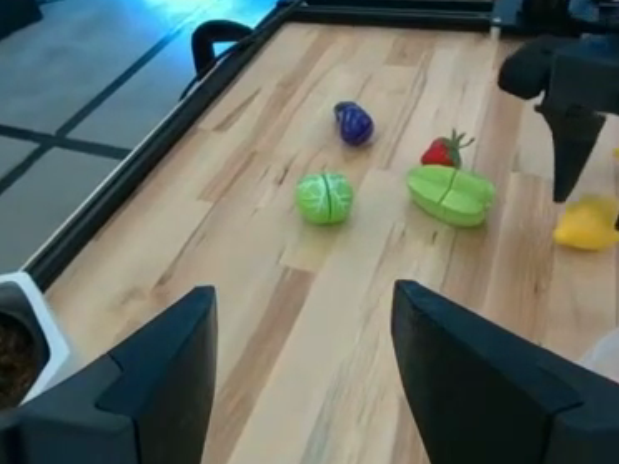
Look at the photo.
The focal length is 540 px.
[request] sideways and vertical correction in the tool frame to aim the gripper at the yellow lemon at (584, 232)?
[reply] 24.6 cm right; 9.9 cm down.
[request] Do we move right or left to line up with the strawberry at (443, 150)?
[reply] Right.
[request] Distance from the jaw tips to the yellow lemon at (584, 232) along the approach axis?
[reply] 28.8 cm.
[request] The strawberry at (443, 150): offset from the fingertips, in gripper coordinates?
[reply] 17.1 cm right; 6.3 cm down; 40.7 cm forward.
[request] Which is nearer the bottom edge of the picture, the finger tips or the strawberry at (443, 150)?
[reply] The finger tips.
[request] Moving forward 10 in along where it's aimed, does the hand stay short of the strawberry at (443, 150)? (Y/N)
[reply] Y.
